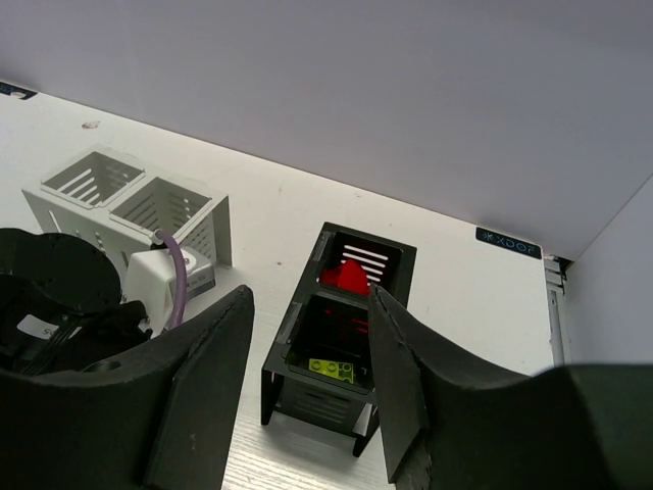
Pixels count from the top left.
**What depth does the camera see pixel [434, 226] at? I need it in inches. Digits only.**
26.2

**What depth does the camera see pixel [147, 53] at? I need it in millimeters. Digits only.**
653

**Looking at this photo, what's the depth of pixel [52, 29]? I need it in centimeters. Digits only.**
67.5

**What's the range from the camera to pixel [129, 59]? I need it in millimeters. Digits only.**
671

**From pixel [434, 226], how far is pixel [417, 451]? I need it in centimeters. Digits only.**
62.0

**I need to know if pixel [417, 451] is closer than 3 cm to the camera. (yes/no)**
No.

